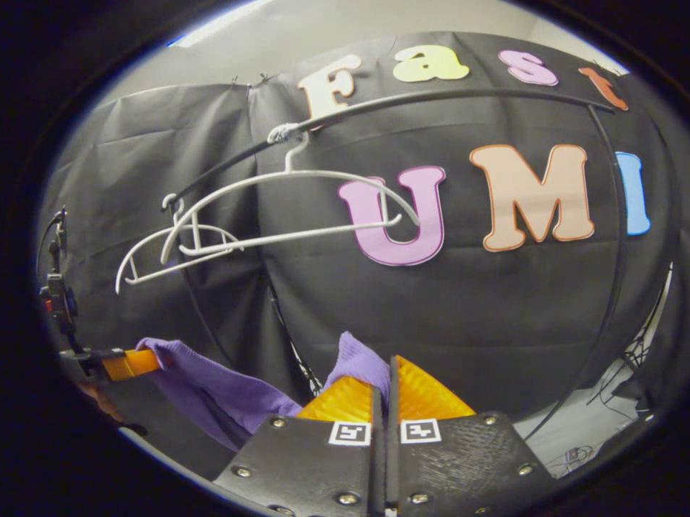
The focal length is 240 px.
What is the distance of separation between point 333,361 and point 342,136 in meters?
0.88

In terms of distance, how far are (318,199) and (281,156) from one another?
0.718 ft

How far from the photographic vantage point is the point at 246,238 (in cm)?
72.8

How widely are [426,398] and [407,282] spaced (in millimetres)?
552

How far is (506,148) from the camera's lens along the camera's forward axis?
0.39 meters

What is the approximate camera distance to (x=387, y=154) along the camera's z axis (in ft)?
1.84

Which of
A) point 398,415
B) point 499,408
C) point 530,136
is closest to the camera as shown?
point 398,415

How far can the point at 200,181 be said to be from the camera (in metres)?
0.35

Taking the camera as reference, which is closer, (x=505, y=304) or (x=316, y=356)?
(x=505, y=304)

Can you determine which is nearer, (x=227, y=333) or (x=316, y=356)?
(x=227, y=333)

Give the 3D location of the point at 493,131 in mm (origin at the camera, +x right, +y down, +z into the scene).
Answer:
(352, -374, 403)

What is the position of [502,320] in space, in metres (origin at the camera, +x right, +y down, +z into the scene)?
(0.429, 0.198, 0.509)

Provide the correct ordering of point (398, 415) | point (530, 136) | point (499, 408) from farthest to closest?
point (499, 408)
point (530, 136)
point (398, 415)

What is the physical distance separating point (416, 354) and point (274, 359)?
549mm

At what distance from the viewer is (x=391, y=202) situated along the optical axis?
61.3 centimetres

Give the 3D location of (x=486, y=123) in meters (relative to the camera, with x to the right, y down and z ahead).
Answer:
(0.338, -0.399, 0.405)

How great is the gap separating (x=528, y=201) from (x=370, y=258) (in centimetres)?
46.5

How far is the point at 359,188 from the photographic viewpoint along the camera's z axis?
62.5cm

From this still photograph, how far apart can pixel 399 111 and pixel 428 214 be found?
352 millimetres

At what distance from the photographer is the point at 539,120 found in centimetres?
32.6

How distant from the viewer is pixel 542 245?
419mm

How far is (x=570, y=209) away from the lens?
0.35 meters

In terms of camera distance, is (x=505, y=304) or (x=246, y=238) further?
(x=246, y=238)
